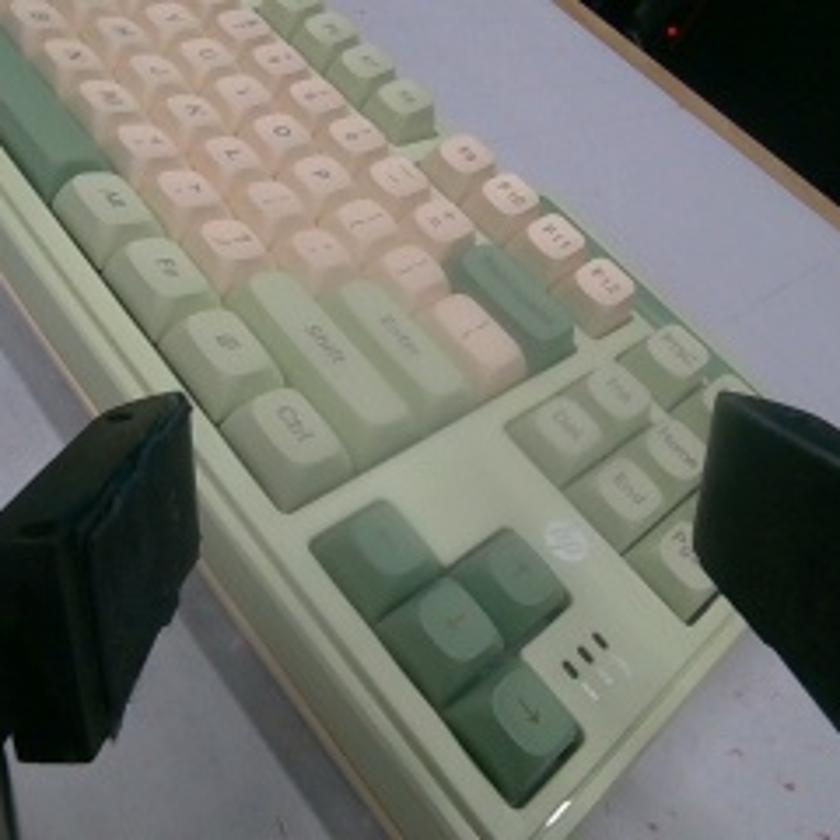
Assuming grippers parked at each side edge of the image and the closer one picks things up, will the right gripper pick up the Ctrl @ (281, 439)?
no
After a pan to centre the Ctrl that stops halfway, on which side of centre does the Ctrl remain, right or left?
left
